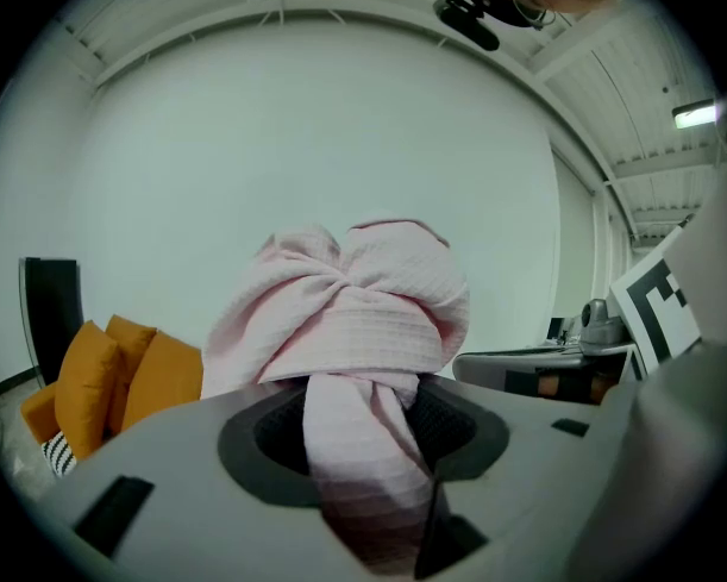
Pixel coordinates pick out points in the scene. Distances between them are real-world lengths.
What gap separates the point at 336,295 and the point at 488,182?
951mm

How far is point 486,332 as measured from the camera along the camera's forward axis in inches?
28.39

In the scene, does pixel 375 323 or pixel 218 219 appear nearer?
pixel 375 323

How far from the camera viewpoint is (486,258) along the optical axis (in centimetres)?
68.6

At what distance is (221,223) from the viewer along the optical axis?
0.55m

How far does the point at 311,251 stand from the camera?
11.2cm

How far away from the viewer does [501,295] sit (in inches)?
28.26

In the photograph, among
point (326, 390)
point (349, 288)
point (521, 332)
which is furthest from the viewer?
point (521, 332)

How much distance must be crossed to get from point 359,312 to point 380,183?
2.144 ft

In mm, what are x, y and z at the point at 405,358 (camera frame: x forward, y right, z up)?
(91, 22, -36)

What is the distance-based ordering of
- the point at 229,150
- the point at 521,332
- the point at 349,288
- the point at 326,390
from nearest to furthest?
the point at 326,390 → the point at 349,288 → the point at 229,150 → the point at 521,332

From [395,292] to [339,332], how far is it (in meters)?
0.04

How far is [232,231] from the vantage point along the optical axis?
1.840 feet

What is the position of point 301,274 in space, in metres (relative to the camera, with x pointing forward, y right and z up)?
(0.104, -0.037, 0.010)

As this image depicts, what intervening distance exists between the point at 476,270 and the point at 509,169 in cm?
61.1

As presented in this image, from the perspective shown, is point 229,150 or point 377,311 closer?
point 377,311

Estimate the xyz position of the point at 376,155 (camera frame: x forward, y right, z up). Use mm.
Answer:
(592, 52, 521)

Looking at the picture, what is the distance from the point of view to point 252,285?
99mm

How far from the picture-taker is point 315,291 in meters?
0.10

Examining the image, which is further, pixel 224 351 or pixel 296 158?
pixel 296 158

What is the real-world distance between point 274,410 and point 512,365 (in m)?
0.14

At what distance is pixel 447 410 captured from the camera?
0.218ft

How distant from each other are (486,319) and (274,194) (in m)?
1.00
